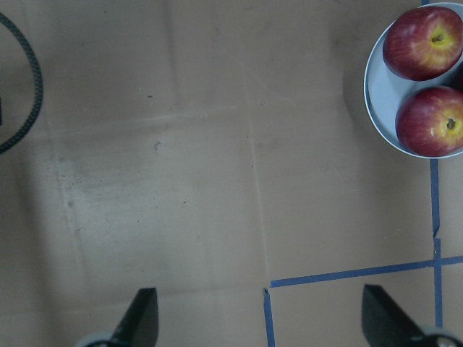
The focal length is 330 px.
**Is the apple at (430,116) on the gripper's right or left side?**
right

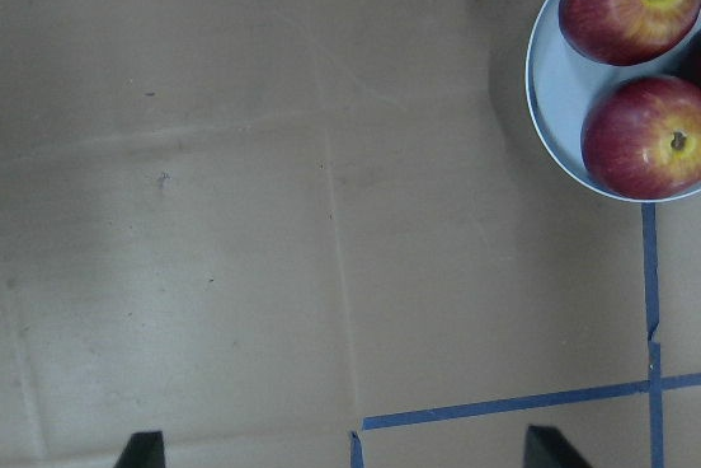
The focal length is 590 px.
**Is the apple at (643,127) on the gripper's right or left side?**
right

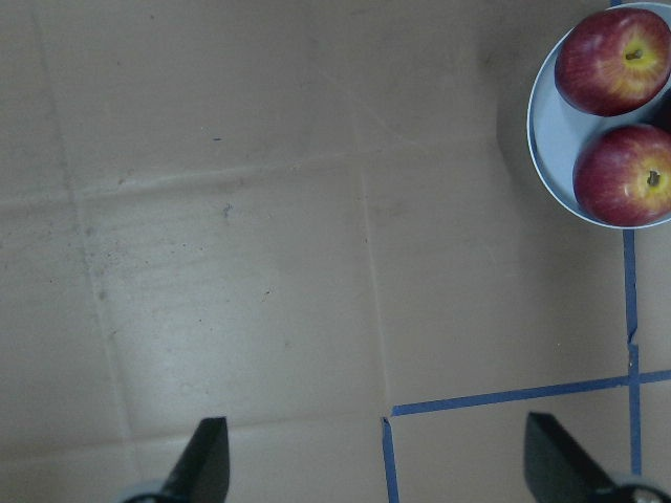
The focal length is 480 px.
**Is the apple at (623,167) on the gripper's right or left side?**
right

